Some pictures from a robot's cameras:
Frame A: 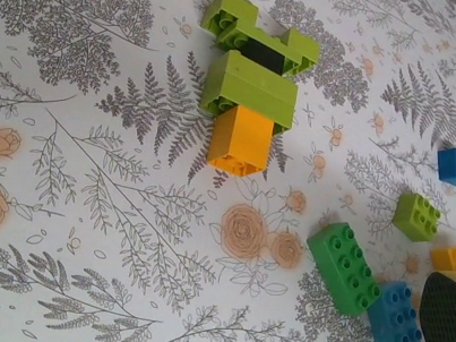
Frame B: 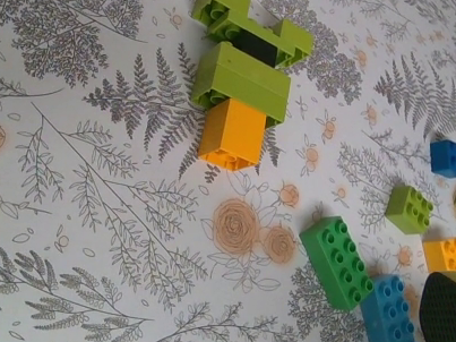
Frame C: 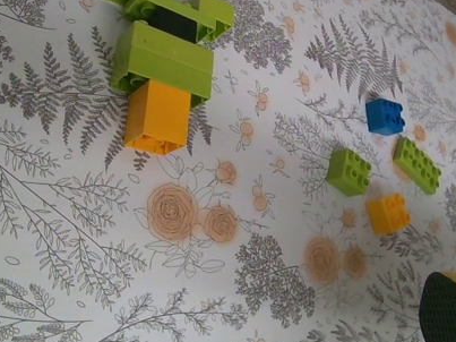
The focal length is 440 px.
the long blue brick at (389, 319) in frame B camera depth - 0.34 metres
